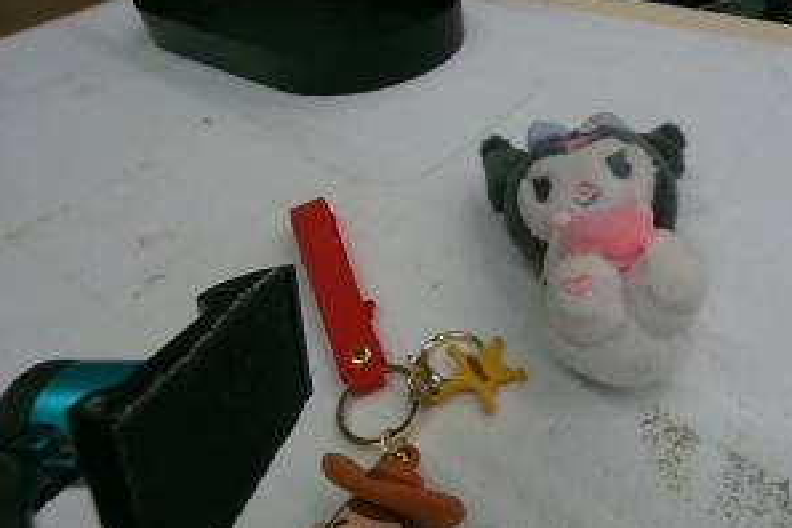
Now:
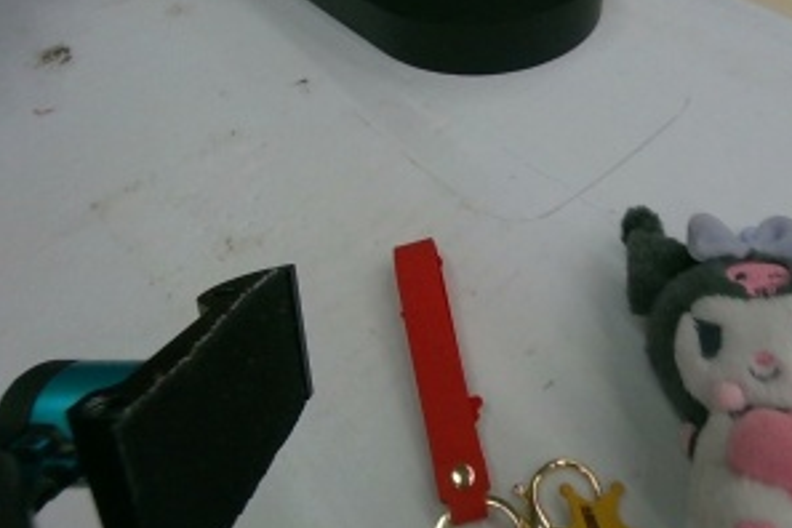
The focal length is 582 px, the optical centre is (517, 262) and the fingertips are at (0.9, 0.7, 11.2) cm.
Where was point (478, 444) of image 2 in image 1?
[374, 335]
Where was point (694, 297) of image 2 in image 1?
[529, 165]
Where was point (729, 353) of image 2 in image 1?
[556, 191]
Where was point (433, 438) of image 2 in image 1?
[332, 335]
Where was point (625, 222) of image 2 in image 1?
[482, 150]
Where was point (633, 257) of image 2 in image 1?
[489, 169]
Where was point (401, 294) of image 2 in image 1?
[297, 238]
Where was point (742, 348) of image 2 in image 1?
[565, 184]
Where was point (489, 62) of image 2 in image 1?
[369, 80]
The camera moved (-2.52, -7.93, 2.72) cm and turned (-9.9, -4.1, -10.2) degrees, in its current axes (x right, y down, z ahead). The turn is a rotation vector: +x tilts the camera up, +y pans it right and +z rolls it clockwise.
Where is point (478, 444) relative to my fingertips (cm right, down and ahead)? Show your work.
Match in image 1: (374, 335)
Lens distortion: small
With the camera's turn undone = (374, 335) rotated by (9.9, 4.1, 10.2) degrees = (416, 212)
Shift in y = 212 - 444 = -232 px
Pixels from centre = 212 - 262 = -50 px
Depth = (focal length * move down - pixels from centre * move ahead) / shift = (582 * (-7.93) - (-50) * 2.72) / (-232) = (-4615.26 - (-136)) / (-232) = -4479.26 / (-232) = 19.3 cm
Right of the camera = (x - centre x) * depth / focal length = (478 - 517) * 19.3 / 582 = -1.3 cm
Down from the camera = (y - centre y) * depth / focal length = (444 - 262) * 19.3 / 582 = 6.0 cm
Offset = (right, down, depth) - fingertips = (-1.3, 6.0, 19.3) - (0.9, 0.7, 11.2) = (-2.2, 5.3, 8.1) cm
Between the fingers? no
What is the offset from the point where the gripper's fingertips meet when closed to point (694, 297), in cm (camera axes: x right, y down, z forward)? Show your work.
Match in image 1: (529, 165)
Lens distortion: small
With the camera's turn undone = (529, 165) rotated by (9.9, 4.1, 10.2) degrees = (599, 65)
Shift in y = 65 - 297 = -232 px
Pixels from centre = 65 - 262 = -197 px
Depth = (focal length * move down - pixels from centre * move ahead) / shift = (582 * (-7.93) - (-197) * 2.72) / (-232) = (-4615.26 - (-535.84)) / (-232) = -4079.42 / (-232) = 17.6 cm
Right of the camera = (x - centre x) * depth / focal length = (694 - 517) * 17.6 / 582 = 5.4 cm
Down from the camera = (y - centre y) * depth / focal length = (297 - 262) * 17.6 / 582 = 1.1 cm
Offset = (right, down, depth) - fingertips = (5.4, 1.1, 17.6) - (0.9, 0.7, 11.2) = (4.5, 0.4, 6.4) cm
Between the fingers? no
